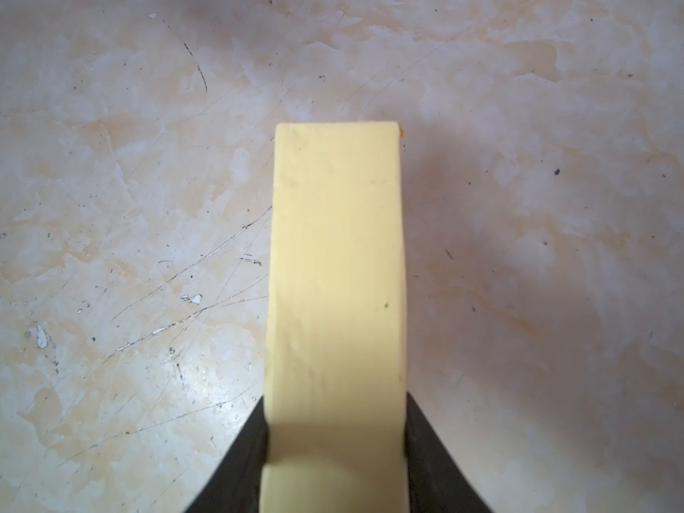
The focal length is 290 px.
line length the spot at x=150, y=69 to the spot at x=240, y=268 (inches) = 6.8
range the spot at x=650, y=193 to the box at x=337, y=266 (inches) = 8.5
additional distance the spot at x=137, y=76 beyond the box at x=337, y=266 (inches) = 5.3
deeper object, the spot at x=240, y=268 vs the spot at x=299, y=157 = spot at x=240, y=268
